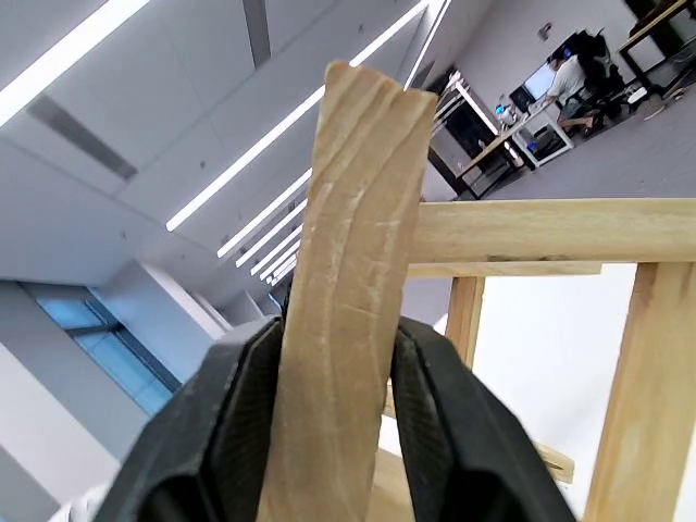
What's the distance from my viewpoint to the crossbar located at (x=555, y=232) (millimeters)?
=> about 105 millimeters
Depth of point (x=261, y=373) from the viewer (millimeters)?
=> about 75 millimeters
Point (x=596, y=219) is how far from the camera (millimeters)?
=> about 107 millimeters
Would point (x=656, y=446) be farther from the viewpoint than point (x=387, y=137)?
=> yes
